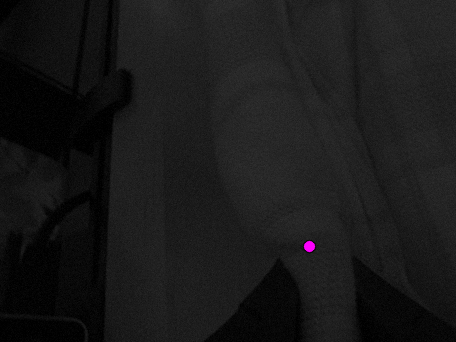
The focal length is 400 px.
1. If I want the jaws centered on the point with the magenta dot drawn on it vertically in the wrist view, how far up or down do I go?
1.5 centimetres up
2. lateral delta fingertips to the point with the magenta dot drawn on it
0.5 centimetres left
